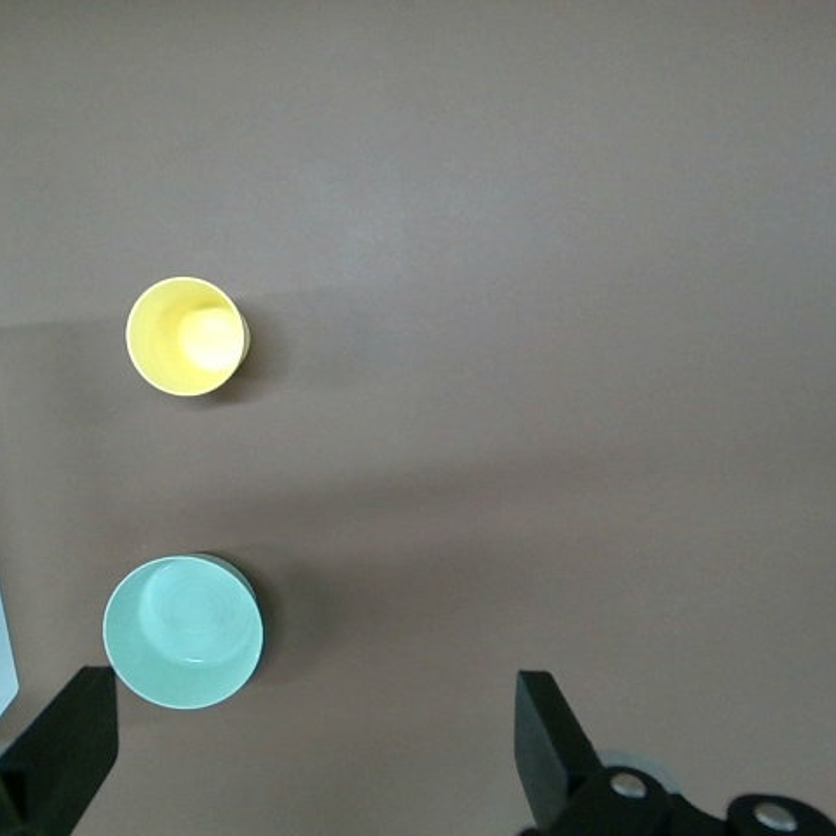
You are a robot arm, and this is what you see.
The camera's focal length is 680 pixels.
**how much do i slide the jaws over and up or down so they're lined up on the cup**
left: 123 mm, up: 98 mm

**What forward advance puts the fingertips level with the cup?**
356 mm

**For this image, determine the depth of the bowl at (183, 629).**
544 mm

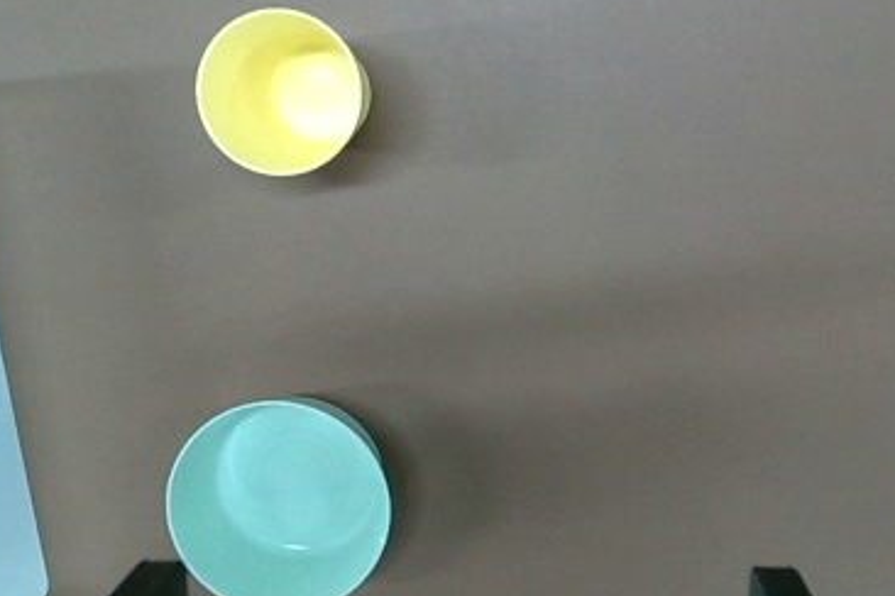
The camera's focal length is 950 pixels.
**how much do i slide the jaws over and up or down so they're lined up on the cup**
left: 124 mm, up: 101 mm

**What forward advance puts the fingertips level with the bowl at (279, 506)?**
370 mm

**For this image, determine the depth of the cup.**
509 mm

